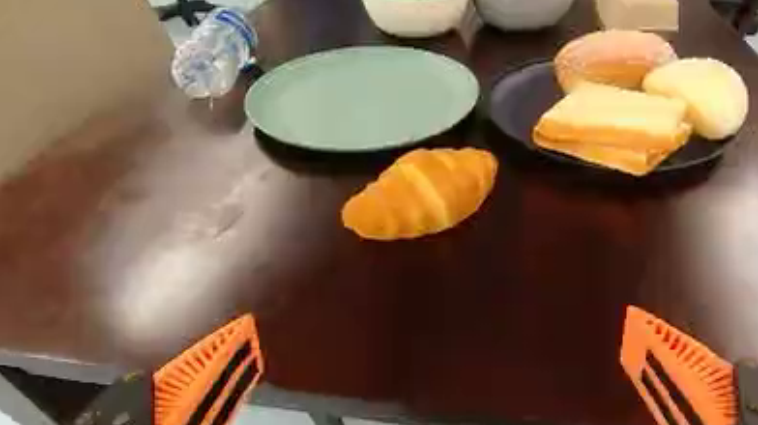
The black plate at pixel (521, 103) and the empty green plate at pixel (362, 97) are 18 centimetres apart.
The table at pixel (159, 250) and the small box at pixel (635, 6) are 62 centimetres apart.
The orange-brown croissant at pixel (420, 196) and the sandwich at pixel (608, 128) are 17 centimetres apart.
Measured along its longest side, the orange-brown croissant at pixel (420, 196) is about 12 centimetres.
